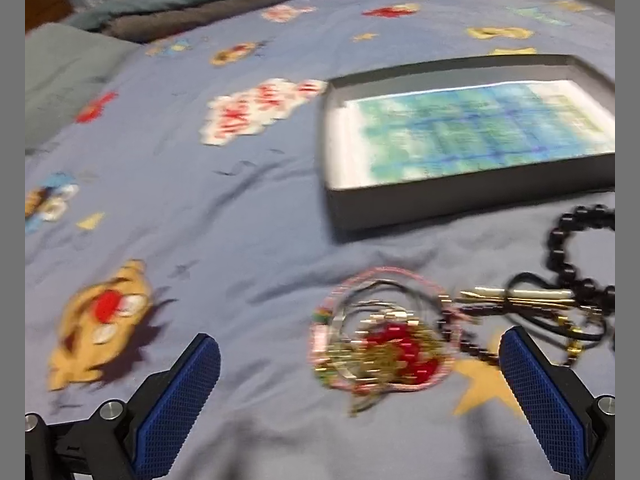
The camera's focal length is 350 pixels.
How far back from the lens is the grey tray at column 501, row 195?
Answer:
Depth: 7.8 in.
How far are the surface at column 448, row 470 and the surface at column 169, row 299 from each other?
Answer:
It's about 7.4 in.
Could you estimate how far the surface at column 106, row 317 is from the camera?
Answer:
8.2 in or so.
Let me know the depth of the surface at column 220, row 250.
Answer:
Somewhere near 9.3 in.
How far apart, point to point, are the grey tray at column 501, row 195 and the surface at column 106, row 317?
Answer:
Roughly 11.1 in in a straight line.
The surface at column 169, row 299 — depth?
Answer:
About 8.3 in from the camera.
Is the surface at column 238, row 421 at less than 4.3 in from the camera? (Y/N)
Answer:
N
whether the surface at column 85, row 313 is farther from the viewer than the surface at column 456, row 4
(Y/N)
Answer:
N
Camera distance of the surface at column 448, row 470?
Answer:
Estimated at 4.6 in.
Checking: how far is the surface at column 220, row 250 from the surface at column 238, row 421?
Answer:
That's roughly 4.7 in.
